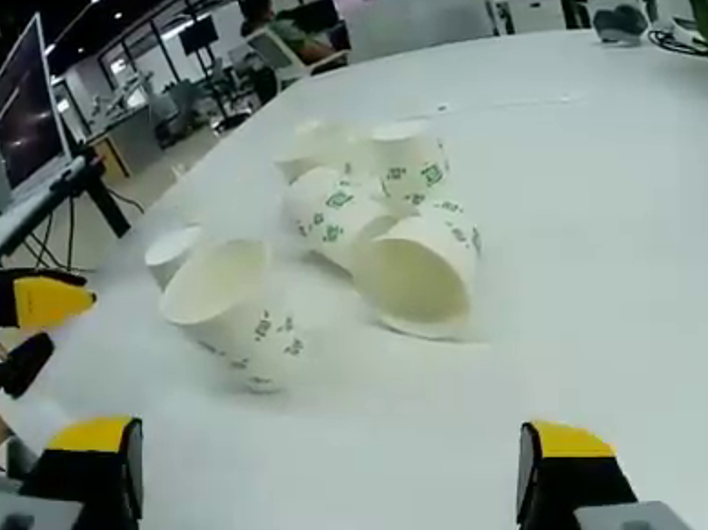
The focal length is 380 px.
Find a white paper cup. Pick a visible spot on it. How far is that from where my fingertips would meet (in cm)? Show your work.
Where the fingertips would meet: at (360, 395), depth: about 12.8 cm
White paper cup: at (222, 295), depth: about 21.5 cm
Ahead = object depth - fingertip depth = 21.5 - 12.8 = 8.7 cm
Right of the fingertips: about -7.3 cm
Down from the fingertips: about -2.3 cm
Total distance = sqrt(ahead^2 + right^2 + down^2) = sqrt(8.7^2 + (-7.3)^2 + (-2.3)^2) = 11.6 cm
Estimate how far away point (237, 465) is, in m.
0.197
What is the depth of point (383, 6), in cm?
100.4
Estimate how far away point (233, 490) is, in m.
0.183
